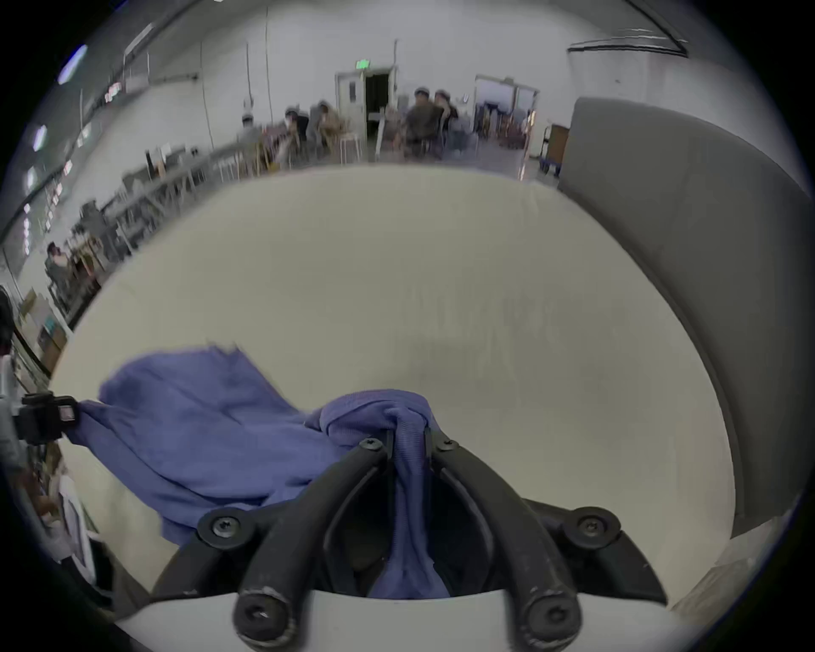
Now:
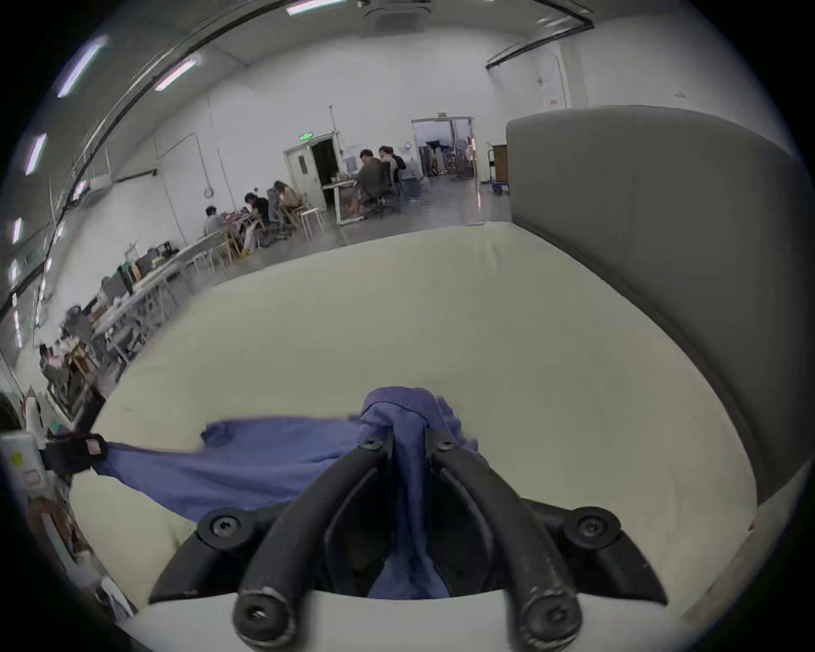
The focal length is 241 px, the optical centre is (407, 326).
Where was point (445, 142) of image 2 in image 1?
[503, 108]
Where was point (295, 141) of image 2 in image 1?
[350, 67]
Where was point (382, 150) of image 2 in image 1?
[439, 95]
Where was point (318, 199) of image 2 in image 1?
[360, 128]
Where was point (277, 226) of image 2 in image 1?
[312, 145]
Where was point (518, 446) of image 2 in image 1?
[544, 364]
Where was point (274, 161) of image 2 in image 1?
[323, 82]
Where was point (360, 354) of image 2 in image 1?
[391, 246]
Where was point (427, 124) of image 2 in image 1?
[491, 84]
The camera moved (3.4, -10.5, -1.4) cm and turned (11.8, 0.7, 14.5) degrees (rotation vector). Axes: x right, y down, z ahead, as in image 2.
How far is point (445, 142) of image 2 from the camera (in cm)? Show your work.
In image 1: (503, 108)
Lens distortion: too large to triangulate
Depth by eye ≈ 546.9 cm
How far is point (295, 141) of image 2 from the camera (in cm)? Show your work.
In image 1: (350, 67)
Lens distortion: too large to triangulate
Depth by eye ≈ 469.2 cm
